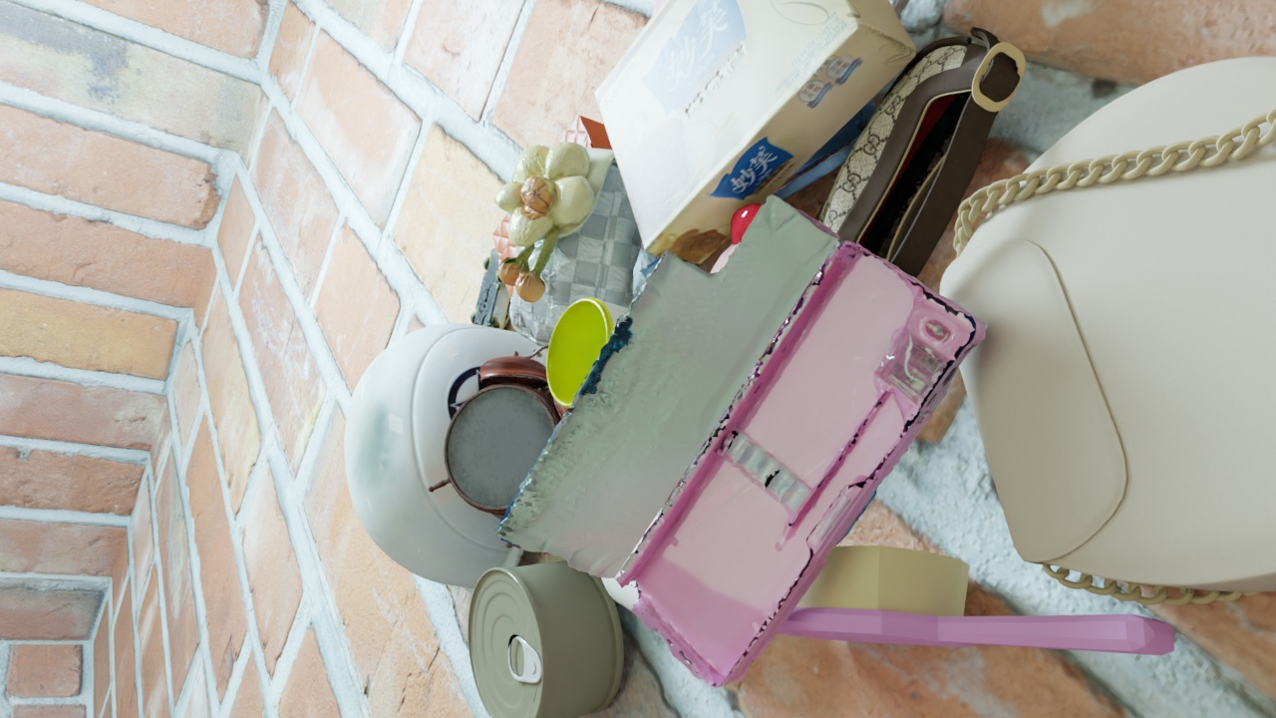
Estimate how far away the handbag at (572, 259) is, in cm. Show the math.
Endpoints: (609, 152), (518, 333)
True size ≈ 16.6 cm
Size in pixels = √((609 - 518)² + (333 - 152)²) = 203 px
Focal length ≈ 910 px
Depth = focal length · true size / size in pixels = 910 · 16.6 / 203 = 74.4 cm
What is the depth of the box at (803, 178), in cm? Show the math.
Endpoints: (632, 276), (870, 120)
True size ≈ 20.9 cm
Size in pixels = √((870 - 632)² + (276 - 120)²) = 285 px
Depth = focal length · true size / size in pixels = 910 · 20.9 / 285 = 66.7 cm
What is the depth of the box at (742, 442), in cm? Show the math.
Endpoints: (887, 261), (642, 622)
True size ≈ 22.4 cm
Size in pixels = √((887 - 642)² + (622 - 261)²) = 436 px
Depth = focal length · true size / size in pixels = 910 · 22.4 / 436 = 46.8 cm
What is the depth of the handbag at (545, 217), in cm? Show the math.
Endpoints: (593, 120), (499, 280)
True size ≈ 17.9 cm
Size in pixels = √((593 - 499)² + (280 - 120)²) = 186 px
Depth = focal length · true size / size in pixels = 910 · 17.9 / 186 = 87.6 cm
